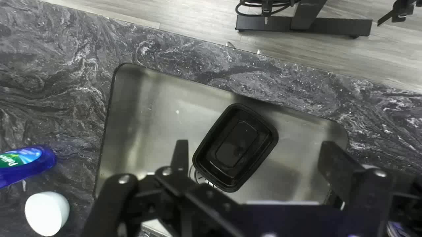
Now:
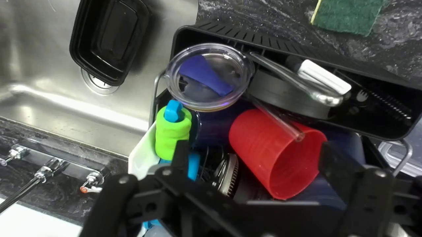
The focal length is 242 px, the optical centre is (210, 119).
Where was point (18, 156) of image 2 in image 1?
out of view
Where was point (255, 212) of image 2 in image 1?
on the gripper
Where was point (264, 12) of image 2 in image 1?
[412, 156]
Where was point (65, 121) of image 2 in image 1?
hidden
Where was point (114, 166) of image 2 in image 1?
out of view
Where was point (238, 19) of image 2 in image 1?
[386, 159]
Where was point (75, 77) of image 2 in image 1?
hidden
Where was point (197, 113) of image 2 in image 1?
out of view
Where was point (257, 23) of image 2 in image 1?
[405, 164]
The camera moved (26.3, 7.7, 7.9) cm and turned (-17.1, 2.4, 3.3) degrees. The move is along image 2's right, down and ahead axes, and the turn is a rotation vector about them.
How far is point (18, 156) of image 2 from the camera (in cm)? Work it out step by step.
Same point in image 1: out of view, so can't triangulate
Depth by eye: about 60.1 cm
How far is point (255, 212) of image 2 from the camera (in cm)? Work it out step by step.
Same point in image 1: it moves with the camera, so can't triangulate
Depth by eye: about 8.0 cm
